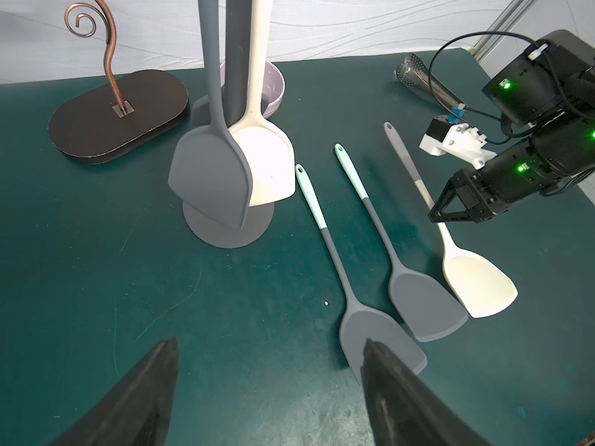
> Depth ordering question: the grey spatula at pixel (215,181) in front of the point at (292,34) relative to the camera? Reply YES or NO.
YES.
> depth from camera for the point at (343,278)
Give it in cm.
Around 37.1 cm.
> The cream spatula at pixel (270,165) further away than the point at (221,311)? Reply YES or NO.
NO.
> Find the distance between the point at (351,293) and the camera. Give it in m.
Around 0.366 m.
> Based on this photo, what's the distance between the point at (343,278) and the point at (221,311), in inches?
Around 6.9 in.
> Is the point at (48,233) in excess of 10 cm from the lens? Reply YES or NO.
YES.
